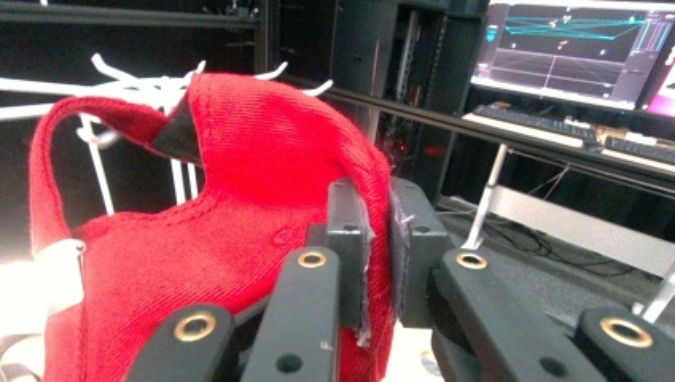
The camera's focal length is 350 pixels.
* **viewer distance to point 612,86:** 128 centimeters
* **point 430,242 camera range:** 8 centimeters
* **camera range to point 583,198:** 183 centimeters
* **point 628,78 depth value:** 125 centimeters
* **depth of point 515,31:** 139 centimeters
* **camera-to-point 561,260 distance:** 183 centimeters
* **camera range to point 600,113:** 138 centimeters
